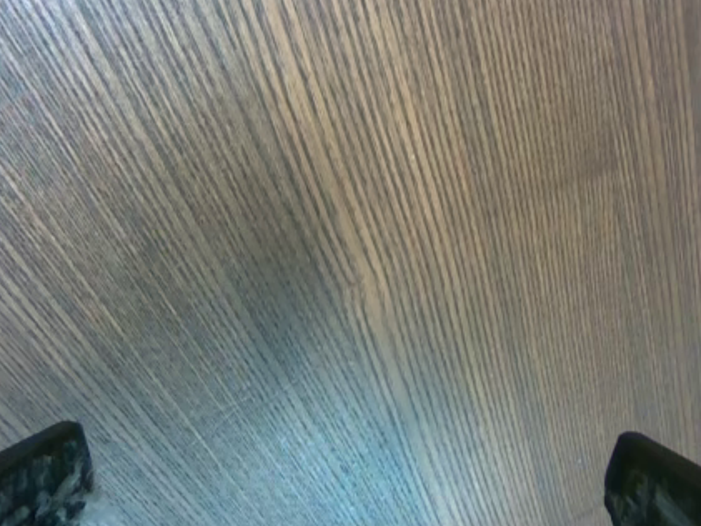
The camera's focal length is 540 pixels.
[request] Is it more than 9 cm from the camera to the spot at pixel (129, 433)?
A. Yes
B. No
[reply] A.
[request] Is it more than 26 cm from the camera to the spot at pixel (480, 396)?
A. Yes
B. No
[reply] B.
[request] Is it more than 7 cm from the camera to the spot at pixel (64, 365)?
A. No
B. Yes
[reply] B.
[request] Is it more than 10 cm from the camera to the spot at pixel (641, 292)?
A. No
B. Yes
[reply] B.
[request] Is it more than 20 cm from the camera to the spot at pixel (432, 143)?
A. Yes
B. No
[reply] B.
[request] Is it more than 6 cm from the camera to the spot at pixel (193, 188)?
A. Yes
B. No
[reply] A.
